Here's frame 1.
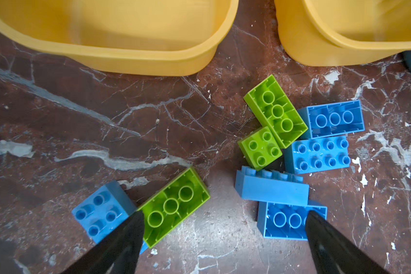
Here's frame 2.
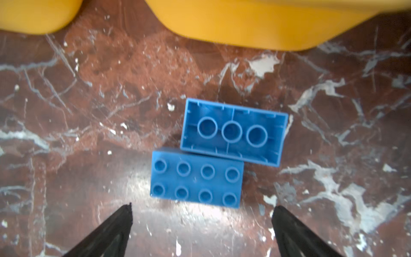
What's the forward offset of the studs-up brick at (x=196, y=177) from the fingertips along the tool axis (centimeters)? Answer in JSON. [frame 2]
{"estimate_cm": 1.4}

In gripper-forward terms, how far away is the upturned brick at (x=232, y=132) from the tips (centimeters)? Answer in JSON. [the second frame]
{"estimate_cm": 2.4}

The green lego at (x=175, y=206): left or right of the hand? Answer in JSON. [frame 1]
{"estimate": "left"}

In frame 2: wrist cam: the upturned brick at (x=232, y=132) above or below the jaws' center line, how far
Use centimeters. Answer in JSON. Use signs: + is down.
{"down_cm": -4.2}

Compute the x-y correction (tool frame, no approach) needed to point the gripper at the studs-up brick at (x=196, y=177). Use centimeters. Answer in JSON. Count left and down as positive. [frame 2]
{"left_cm": 0.1, "down_cm": -1.4}

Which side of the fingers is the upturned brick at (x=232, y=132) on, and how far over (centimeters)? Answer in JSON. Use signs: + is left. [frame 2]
{"left_cm": -2.3}

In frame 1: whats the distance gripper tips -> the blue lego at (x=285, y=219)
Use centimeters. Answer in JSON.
{"estimate_cm": 9.3}

